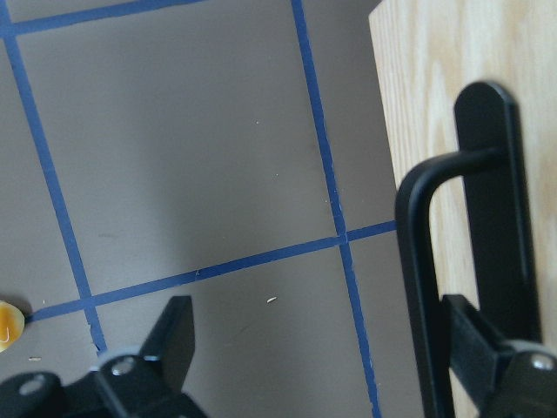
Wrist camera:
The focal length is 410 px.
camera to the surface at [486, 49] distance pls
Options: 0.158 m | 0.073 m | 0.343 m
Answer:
0.158 m
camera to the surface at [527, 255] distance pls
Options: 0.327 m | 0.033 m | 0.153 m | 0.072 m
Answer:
0.153 m
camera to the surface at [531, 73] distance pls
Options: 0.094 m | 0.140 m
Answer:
0.140 m
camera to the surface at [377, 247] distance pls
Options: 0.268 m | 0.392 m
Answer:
0.392 m
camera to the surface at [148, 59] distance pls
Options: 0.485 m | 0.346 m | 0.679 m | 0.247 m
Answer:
0.346 m
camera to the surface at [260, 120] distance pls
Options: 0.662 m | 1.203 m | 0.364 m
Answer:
0.364 m
